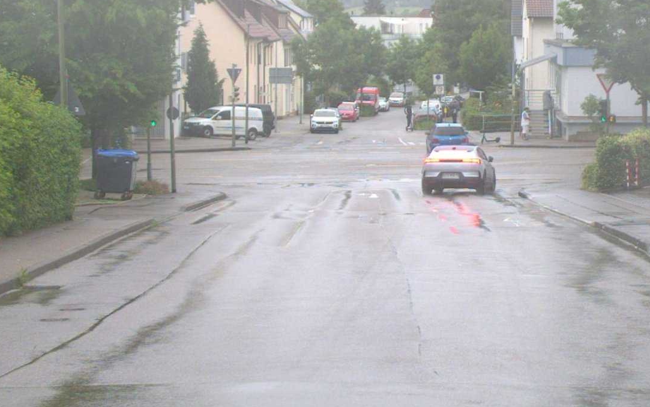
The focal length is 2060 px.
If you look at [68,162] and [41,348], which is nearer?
[41,348]

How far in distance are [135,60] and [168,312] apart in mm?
38752

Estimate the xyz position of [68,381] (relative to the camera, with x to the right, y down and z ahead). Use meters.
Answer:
(-1.73, 1.19, 13.95)

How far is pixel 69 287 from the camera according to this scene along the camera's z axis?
24.2 meters

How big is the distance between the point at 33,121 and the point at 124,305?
12623 millimetres

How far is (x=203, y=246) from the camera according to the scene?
32556 millimetres

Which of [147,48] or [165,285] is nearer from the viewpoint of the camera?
[165,285]

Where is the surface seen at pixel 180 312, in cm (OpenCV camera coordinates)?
(-142, 106, 2035)

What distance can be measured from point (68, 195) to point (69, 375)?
2319 cm

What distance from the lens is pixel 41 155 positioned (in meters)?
34.3

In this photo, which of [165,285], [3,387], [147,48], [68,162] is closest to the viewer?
[3,387]

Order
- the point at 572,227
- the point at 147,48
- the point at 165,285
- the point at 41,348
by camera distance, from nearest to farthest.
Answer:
the point at 41,348, the point at 165,285, the point at 572,227, the point at 147,48

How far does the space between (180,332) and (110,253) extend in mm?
12885

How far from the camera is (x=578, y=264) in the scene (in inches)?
1352

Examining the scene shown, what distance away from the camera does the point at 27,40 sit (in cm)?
6293

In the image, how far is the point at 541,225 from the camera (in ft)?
114

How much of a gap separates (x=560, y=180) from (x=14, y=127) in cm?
919

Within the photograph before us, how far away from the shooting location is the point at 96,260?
2908 centimetres

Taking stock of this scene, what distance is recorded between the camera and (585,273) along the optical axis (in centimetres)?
3439

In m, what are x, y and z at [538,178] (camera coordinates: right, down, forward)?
(3.59, -0.42, 34.42)

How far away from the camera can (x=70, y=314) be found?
66.6 ft

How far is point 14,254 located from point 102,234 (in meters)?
6.30

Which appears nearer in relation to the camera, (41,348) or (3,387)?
(3,387)
